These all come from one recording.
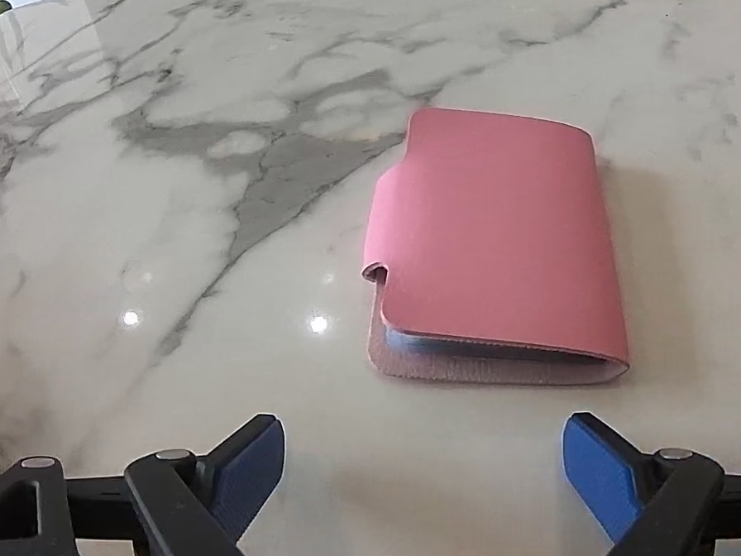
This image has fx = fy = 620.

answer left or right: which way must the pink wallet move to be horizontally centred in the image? left
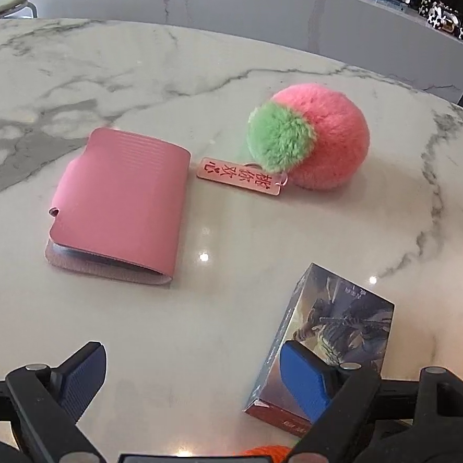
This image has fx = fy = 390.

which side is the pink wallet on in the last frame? left
